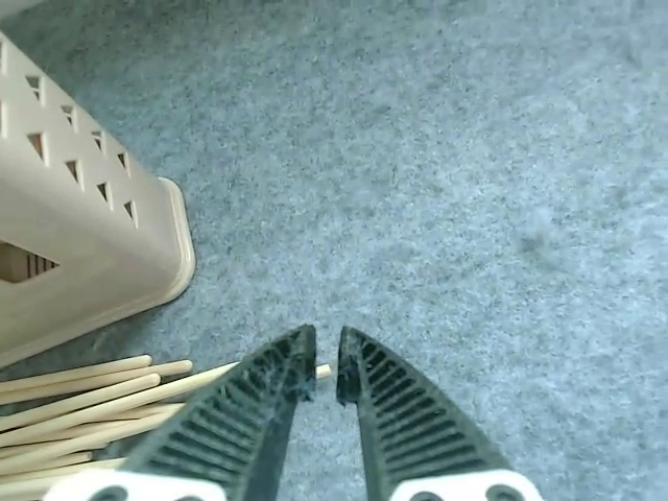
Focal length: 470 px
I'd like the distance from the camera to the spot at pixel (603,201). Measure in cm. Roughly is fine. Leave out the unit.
20
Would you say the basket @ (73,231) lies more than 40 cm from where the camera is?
No.
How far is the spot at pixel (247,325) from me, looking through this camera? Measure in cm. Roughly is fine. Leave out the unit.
22
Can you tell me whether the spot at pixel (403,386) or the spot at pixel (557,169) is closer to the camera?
spot at pixel (403,386)
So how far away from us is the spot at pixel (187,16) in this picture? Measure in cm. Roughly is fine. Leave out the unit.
31
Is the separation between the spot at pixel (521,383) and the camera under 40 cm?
Yes.
